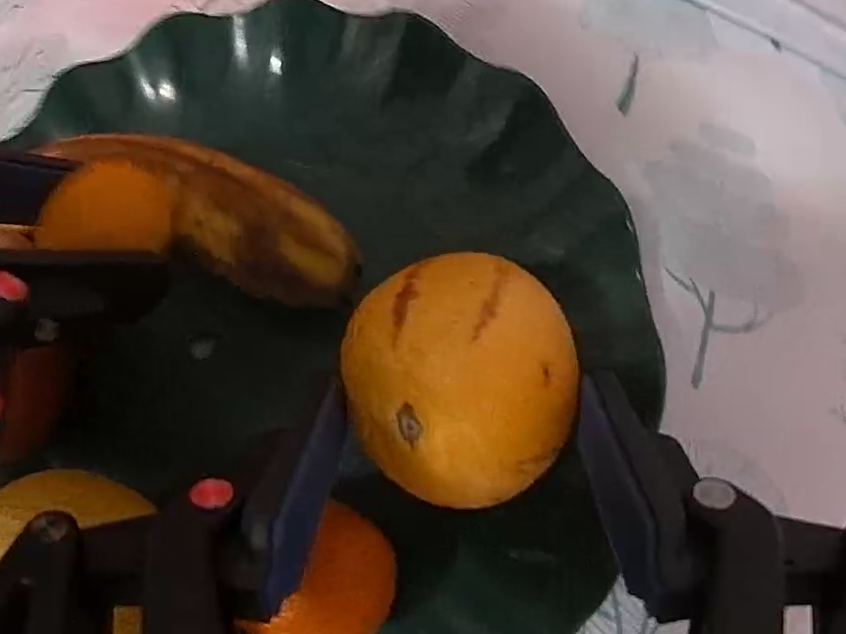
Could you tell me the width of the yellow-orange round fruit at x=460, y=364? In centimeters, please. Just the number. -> 4.4
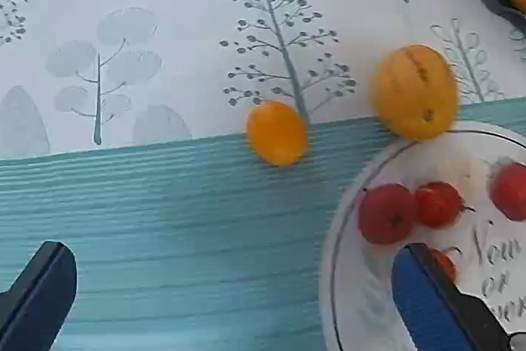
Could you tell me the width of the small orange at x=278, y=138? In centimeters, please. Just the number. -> 3.3
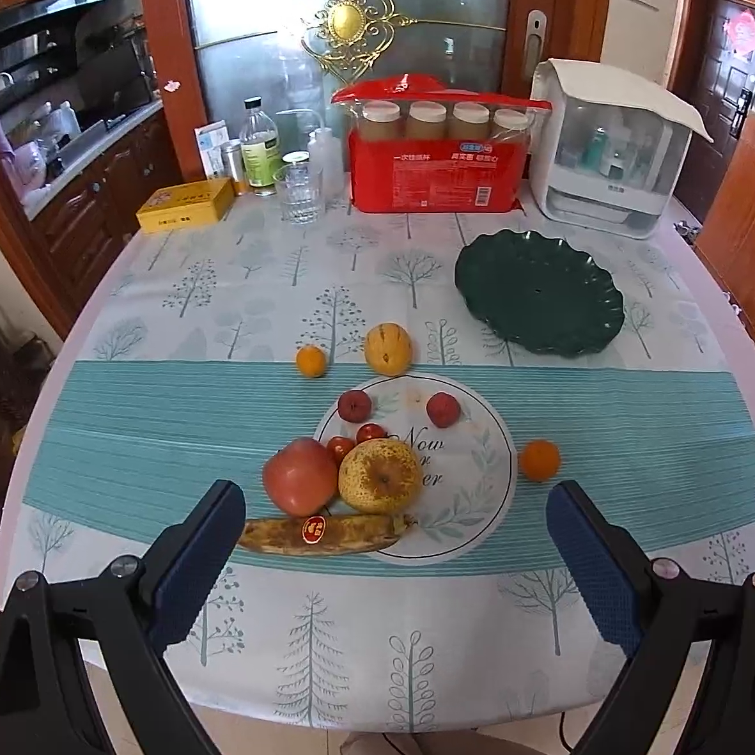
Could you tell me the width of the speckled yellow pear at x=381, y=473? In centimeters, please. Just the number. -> 6.7
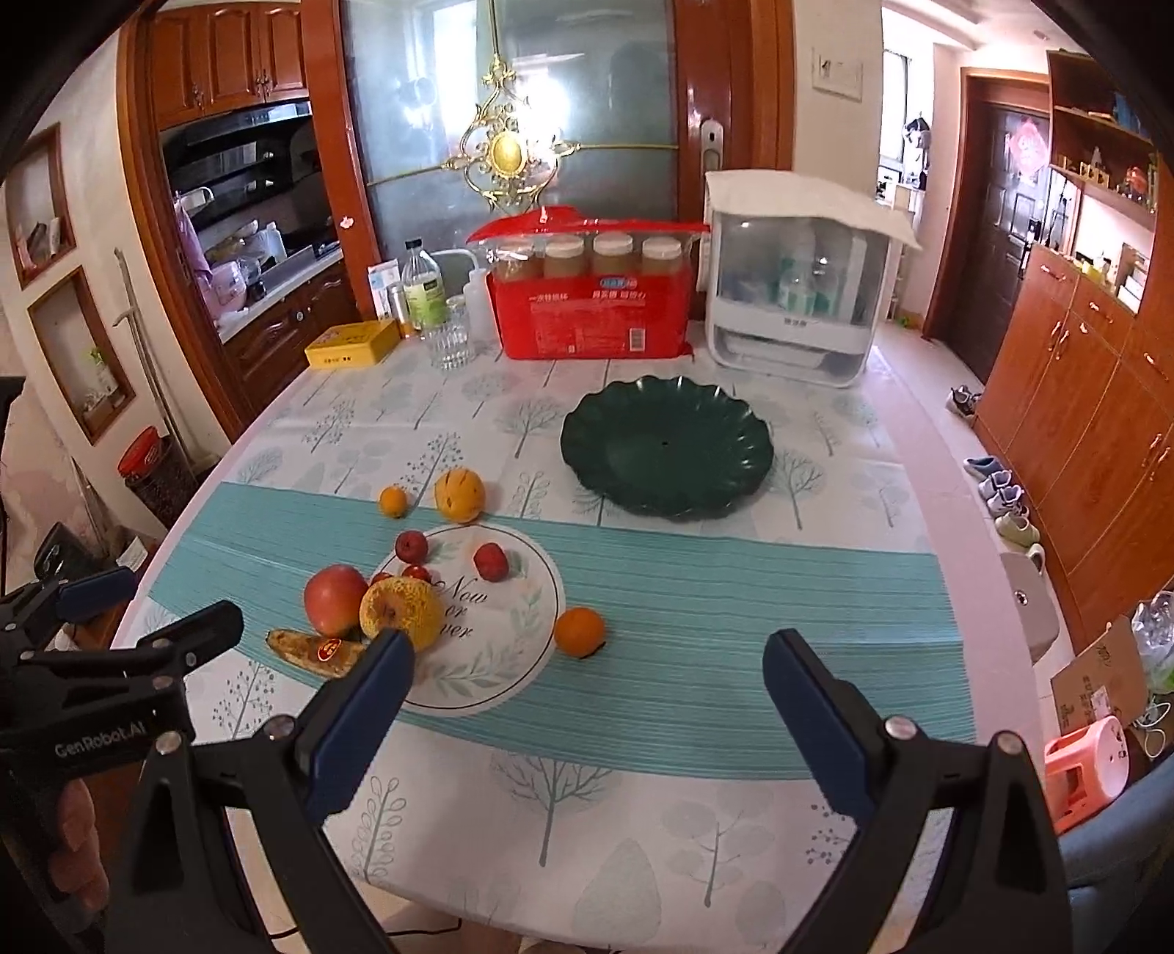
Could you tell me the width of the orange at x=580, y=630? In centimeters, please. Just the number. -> 4.0
